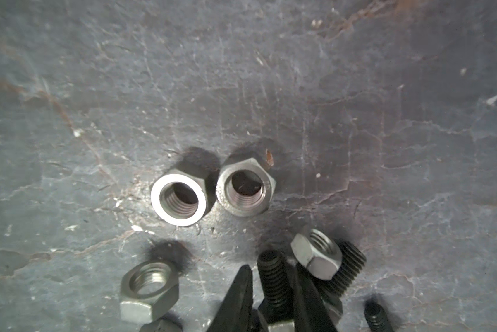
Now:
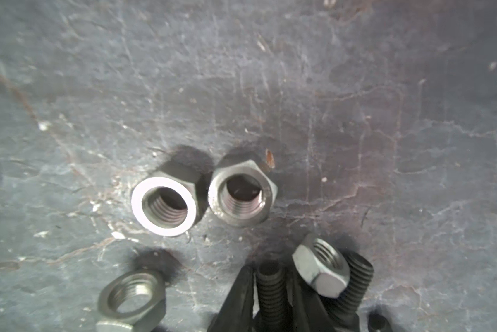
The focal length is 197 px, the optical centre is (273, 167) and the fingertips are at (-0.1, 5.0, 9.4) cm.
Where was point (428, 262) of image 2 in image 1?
[418, 252]
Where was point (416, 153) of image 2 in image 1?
[400, 150]
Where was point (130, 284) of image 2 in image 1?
[148, 272]
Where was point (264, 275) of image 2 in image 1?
[264, 262]
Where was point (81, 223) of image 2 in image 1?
[105, 218]
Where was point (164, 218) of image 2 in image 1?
[177, 210]
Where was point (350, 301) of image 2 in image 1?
[342, 284]
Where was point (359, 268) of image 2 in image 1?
[353, 256]
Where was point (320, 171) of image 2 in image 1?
[314, 168]
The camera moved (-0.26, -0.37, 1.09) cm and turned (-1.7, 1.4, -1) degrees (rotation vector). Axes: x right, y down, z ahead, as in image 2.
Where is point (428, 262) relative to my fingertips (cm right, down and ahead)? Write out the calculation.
In image 1: (418, 252)
Lens distortion: small
With the camera's turn undone = (418, 252) rotated by (1.7, -1.4, 1) degrees = (408, 246)
Disparity in x = 408 - 428 = -20 px
Pixels from centre = 408 - 273 = 135 px
Depth = (focal length * move right - pixels from centre * move ahead) / disparity = (197 * (-0.26) - 135 * 1.09) / (-20) = (-51.22 - 147.15) / (-20) = -198.37 / (-20) = 9.9 cm
Right of the camera ~ 7.8 cm
Down from the camera ~ 4.5 cm
Offset = (right, down, depth) - fingertips = (7.8, 4.5, 9.9) - (-0.1, 5.0, 9.4) = (7.9, -0.5, 0.5) cm
Between the fingers? no
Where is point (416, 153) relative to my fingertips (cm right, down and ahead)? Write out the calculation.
In image 1: (400, 150)
Lens distortion: small
With the camera's turn undone = (400, 150) rotated by (1.7, -1.4, 1) degrees = (394, 147)
Disparity in x = 394 - 416 = -22 px
Pixels from centre = 394 - 273 = 121 px
Depth = (focal length * move right - pixels from centre * move ahead) / disparity = (197 * (-0.26) - 121 * 1.09) / (-22) = (-51.22 - 131.89) / (-22) = -183.11 / (-22) = 8.3 cm
Right of the camera = (x - centre x) * depth / focal length = (416 - 273) * 8.3 / 197 = 6.0 cm
Down from the camera = (y - centre y) * depth / focal length = (153 - 167) * 8.3 / 197 = -0.6 cm
Offset = (right, down, depth) - fingertips = (6.0, -0.6, 8.3) - (-0.1, 5.0, 9.4) = (6.1, -5.6, -1.1) cm
Between the fingers? no
